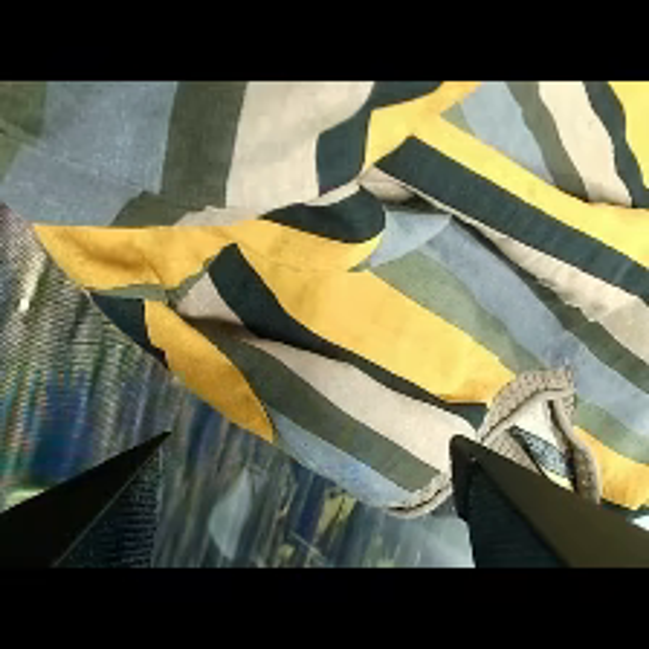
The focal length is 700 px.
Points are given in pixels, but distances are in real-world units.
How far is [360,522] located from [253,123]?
18.6cm

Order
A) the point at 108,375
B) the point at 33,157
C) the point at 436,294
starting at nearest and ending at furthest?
the point at 33,157 < the point at 108,375 < the point at 436,294

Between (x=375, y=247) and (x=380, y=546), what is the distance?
143mm

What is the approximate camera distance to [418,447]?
256 millimetres

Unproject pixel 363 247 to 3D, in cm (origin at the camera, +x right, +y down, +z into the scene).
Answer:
(1.7, -2.5, 19.0)

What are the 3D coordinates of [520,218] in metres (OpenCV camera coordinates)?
(0.081, -0.044, 0.260)

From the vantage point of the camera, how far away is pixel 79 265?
174mm

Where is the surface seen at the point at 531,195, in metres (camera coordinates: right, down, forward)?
(0.085, -0.053, 0.257)

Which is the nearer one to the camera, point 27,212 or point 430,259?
point 27,212

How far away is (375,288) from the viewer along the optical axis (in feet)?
0.81

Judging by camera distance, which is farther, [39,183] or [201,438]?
[201,438]

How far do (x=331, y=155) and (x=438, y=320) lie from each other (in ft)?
0.44

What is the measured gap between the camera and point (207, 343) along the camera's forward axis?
7.81 inches

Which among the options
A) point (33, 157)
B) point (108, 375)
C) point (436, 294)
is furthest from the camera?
point (436, 294)

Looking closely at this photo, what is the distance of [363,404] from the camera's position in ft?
0.78

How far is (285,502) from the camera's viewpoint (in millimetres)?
252

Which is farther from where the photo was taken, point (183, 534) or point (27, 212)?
point (183, 534)

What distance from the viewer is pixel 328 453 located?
23.8cm

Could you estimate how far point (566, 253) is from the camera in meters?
0.28

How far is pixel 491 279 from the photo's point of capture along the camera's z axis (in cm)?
28.9

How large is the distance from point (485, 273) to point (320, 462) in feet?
0.35

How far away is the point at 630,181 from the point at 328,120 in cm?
27.5

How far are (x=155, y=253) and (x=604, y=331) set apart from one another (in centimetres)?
24.9
